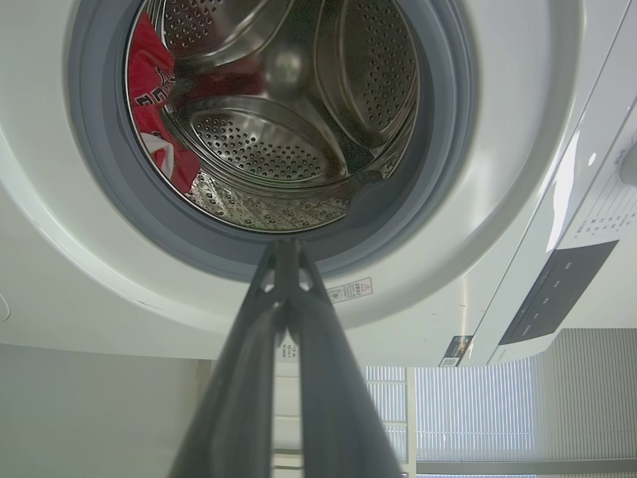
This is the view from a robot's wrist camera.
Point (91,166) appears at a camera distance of 11.6 in.
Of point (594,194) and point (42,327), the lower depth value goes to point (594,194).
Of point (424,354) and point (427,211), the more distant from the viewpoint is point (424,354).
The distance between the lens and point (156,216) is 13.1 in.
